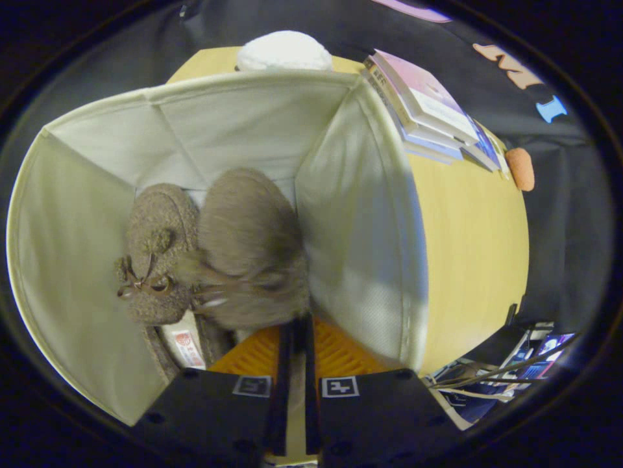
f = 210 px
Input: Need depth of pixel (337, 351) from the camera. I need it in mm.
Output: 89 mm
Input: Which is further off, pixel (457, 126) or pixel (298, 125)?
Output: pixel (457, 126)
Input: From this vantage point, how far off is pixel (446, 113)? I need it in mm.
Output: 230 mm
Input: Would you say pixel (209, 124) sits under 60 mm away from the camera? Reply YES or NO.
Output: NO
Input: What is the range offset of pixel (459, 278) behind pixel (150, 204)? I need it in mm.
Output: 156 mm
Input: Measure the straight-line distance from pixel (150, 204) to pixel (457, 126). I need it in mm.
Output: 417 mm
